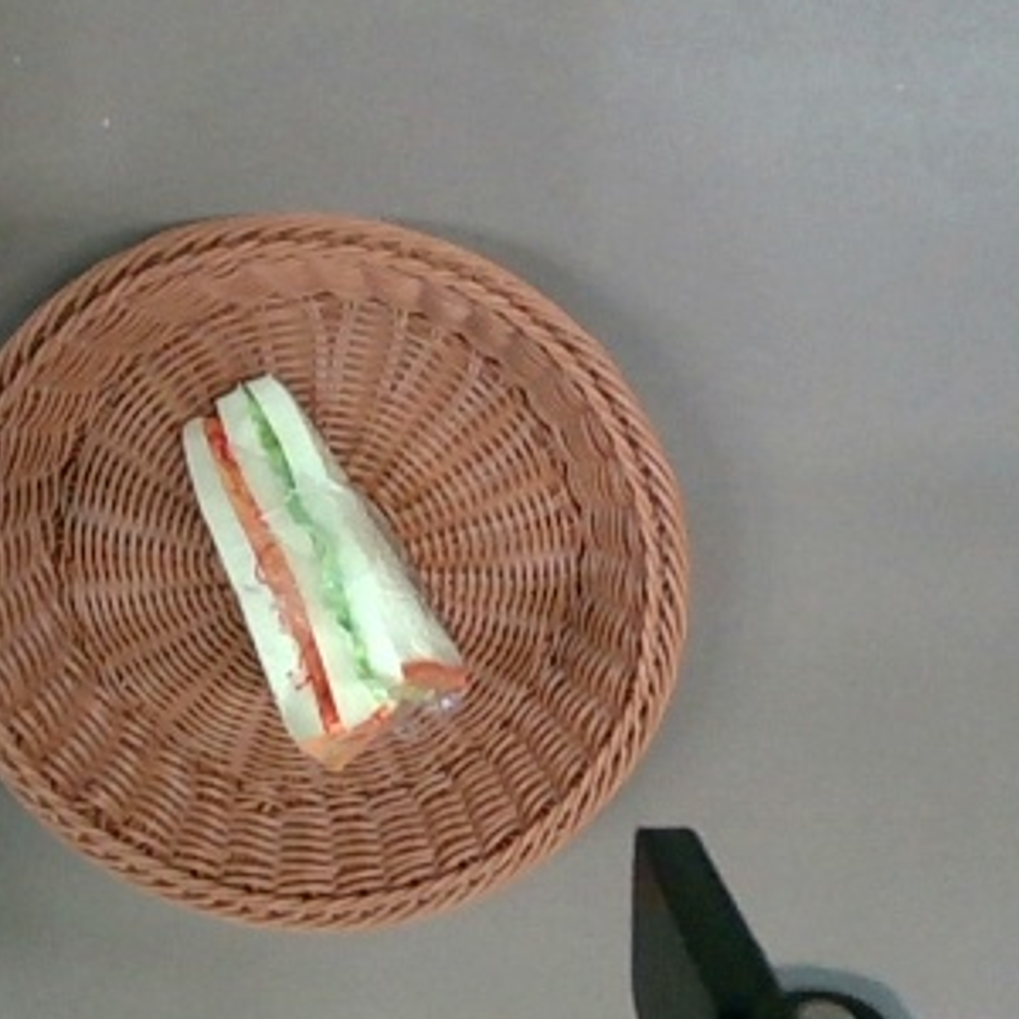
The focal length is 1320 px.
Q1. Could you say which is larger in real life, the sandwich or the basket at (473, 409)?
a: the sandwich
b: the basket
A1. b

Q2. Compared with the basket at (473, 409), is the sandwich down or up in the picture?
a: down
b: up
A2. a

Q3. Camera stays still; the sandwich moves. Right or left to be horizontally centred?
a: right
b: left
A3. a

